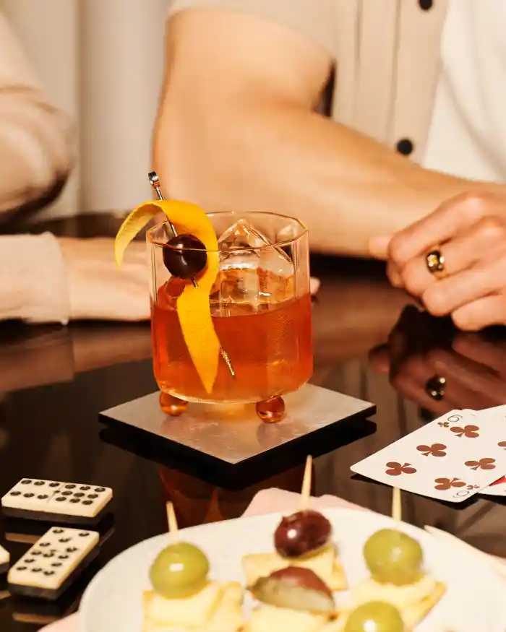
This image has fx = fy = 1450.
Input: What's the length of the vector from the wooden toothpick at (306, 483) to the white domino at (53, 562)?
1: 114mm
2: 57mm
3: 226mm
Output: 1
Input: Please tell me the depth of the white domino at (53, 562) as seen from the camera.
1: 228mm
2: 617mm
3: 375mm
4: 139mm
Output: 2
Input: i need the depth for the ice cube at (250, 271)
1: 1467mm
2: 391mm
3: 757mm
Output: 3
